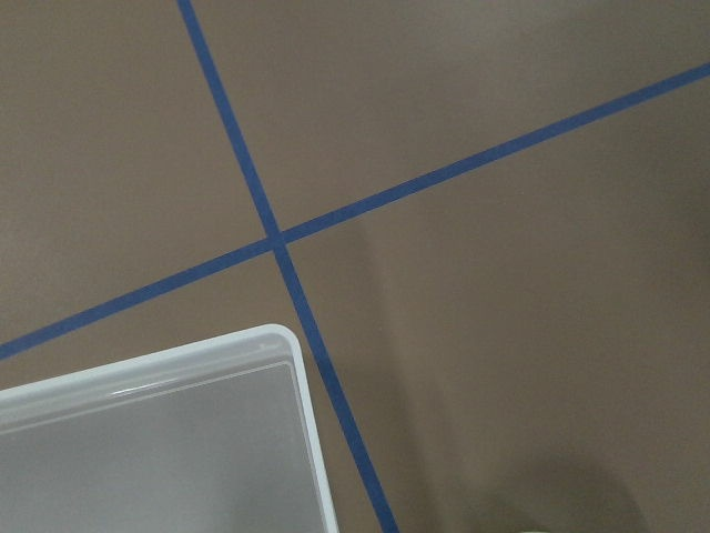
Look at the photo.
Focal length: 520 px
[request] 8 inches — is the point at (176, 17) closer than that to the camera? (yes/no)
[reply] no
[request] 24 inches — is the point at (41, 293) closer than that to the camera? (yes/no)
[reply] yes
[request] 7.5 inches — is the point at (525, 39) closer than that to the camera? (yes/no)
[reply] no
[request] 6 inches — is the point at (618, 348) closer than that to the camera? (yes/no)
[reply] no
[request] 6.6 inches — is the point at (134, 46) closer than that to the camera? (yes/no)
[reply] no
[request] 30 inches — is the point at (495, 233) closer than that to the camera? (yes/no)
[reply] yes
